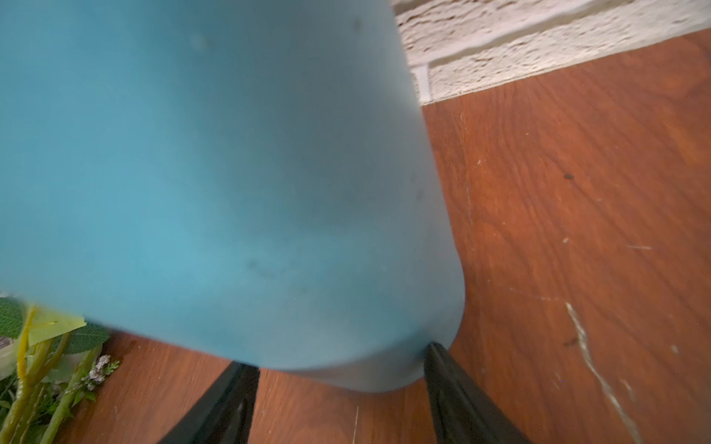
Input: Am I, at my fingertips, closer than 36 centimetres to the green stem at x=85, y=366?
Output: Yes
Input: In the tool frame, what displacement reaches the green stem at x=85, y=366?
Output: Left 22.1 centimetres; down 12.1 centimetres; forward 8.0 centimetres
